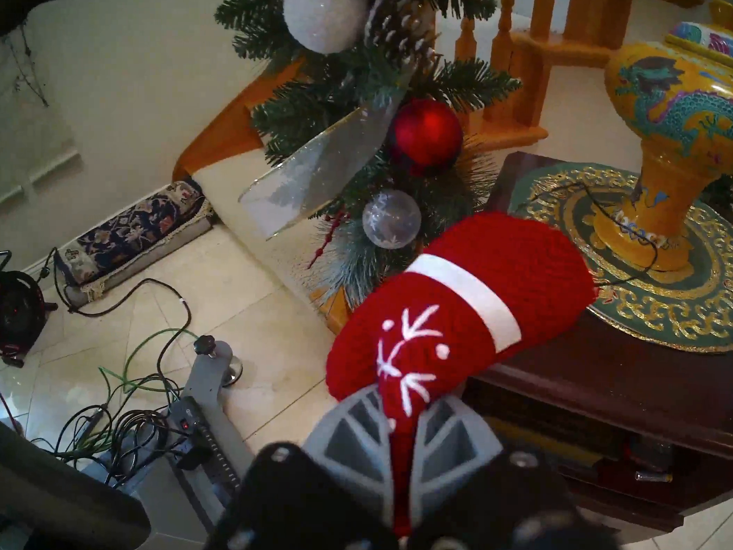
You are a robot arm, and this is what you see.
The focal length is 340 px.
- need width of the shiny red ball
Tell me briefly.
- Just about 76 mm.
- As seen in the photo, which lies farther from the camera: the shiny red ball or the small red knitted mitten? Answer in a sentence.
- The shiny red ball is further.
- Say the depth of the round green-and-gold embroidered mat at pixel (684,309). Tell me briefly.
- Roughly 232 mm.
